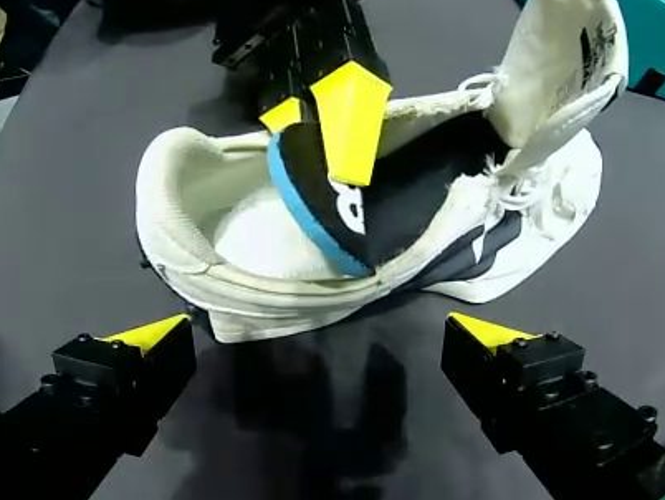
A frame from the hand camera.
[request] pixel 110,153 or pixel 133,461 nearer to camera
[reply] Pixel 133,461
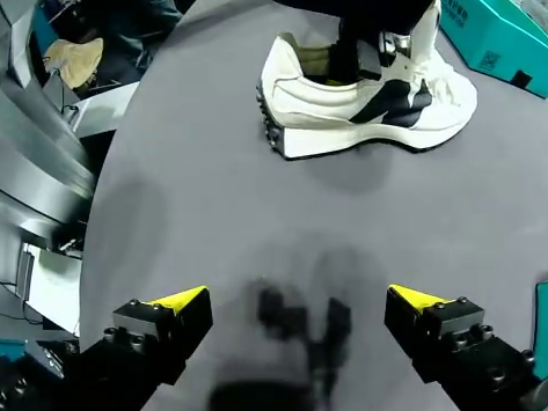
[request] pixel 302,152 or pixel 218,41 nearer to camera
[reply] Pixel 302,152
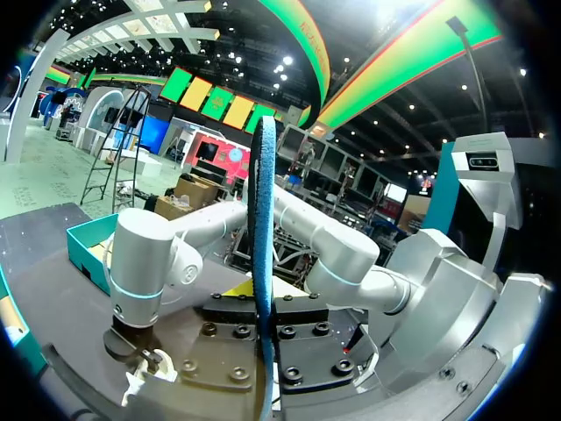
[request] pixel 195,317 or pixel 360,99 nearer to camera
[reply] Pixel 195,317
